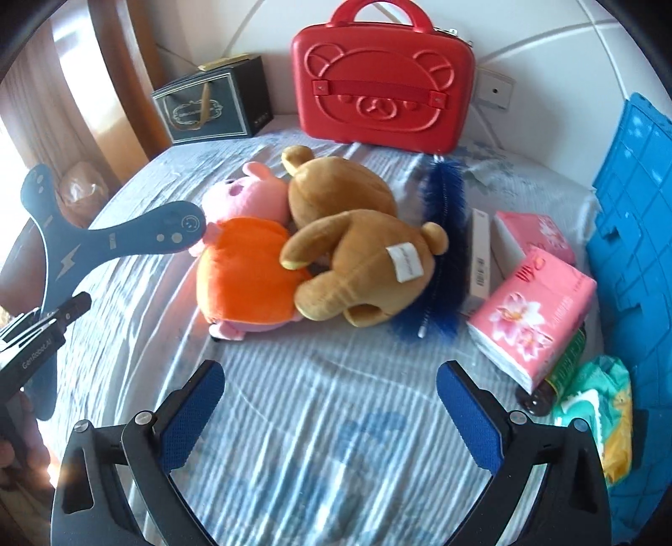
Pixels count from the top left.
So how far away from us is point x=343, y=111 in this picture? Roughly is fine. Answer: The depth is 0.34 m.
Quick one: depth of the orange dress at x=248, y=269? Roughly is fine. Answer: That's 0.20 m.
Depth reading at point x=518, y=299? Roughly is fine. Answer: About 0.18 m from the camera.
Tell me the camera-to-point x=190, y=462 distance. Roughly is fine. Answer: Estimated at 0.19 m.
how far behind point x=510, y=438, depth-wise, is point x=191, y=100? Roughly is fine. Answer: 0.33 m behind.
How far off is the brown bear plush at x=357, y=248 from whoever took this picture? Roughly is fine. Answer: Looks like 0.17 m.
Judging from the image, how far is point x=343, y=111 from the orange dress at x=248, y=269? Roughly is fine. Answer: Approximately 0.31 m.
